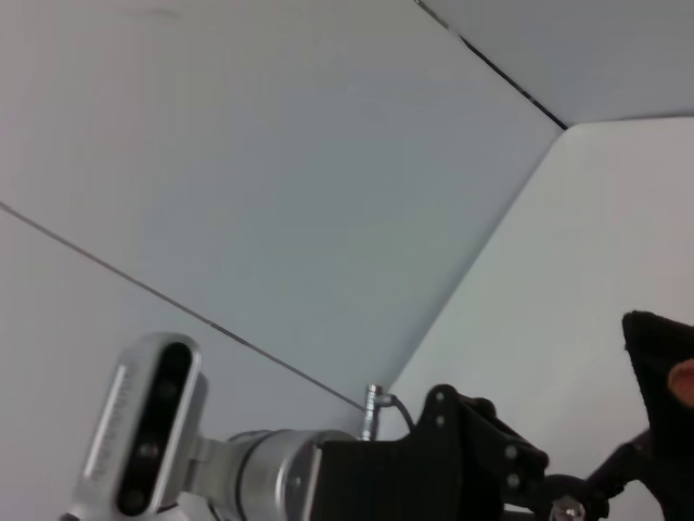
### Camera distance of the spot at pixel (x=97, y=281)? Give it in millimetres. A rough figure will do. Return JSON.
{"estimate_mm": 668}

### What depth would a depth sensor at the camera report for the spot at pixel (x=118, y=137)? Give it in millimetres. A rough figure will do. Return JSON.
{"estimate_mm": 652}

### Going by depth from the camera, is the spot at pixel (x=294, y=328) the nearer one relative to the spot at pixel (x=125, y=447)? Return JSON.
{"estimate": false}

### how far behind the spot at pixel (x=258, y=447), depth-wise, is the spot at pixel (x=355, y=103)? Give it in millimetres. A rough figure will do. Return JSON.
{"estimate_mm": 416}

### How far away from the viewer does the spot at pixel (x=634, y=390) sit? Give it in millimetres. A rough figure will do. Return JSON.
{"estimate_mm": 476}

